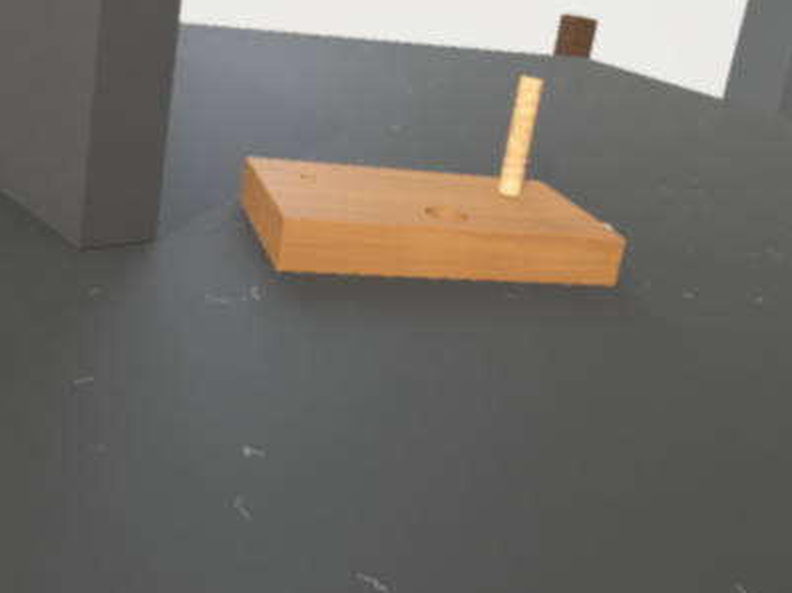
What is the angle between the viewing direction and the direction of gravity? 69°
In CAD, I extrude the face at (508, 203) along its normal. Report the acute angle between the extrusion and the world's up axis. 1°
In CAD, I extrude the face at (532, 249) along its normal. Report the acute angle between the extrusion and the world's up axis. 90°
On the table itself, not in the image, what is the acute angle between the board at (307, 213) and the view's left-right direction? 18°
